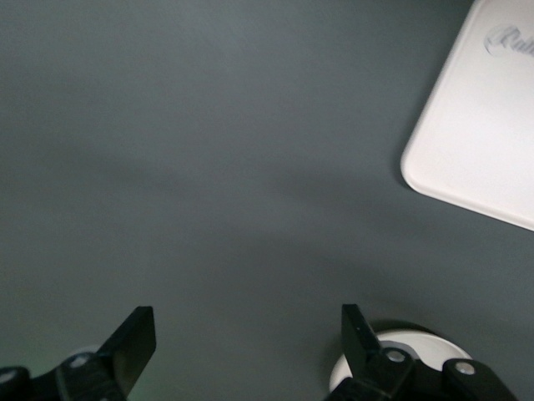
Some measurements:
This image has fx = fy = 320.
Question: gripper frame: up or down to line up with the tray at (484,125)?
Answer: Up

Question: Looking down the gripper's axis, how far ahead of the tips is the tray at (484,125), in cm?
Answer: 19.7 centimetres

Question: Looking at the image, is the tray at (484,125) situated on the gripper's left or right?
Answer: Right

